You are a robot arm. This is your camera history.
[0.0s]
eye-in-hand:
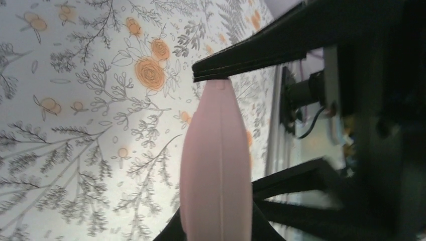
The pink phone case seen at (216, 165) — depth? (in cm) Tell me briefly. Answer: It's 6.1cm away.
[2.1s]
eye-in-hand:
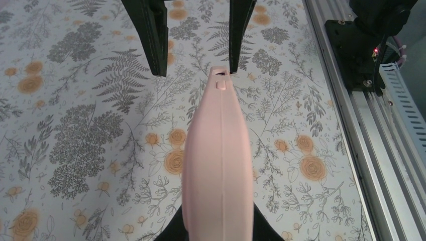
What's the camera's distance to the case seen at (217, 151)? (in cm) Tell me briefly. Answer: I'd say 6.5cm.
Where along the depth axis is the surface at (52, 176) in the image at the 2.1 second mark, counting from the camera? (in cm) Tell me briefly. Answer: Around 30.5cm.
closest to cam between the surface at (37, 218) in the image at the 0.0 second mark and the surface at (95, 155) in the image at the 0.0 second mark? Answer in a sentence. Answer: The surface at (37, 218) in the image at the 0.0 second mark is closer to the camera.
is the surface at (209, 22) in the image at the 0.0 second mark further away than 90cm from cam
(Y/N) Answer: N
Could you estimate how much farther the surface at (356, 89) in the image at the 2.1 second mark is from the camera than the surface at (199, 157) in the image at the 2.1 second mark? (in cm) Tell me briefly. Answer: 33.7cm more distance.
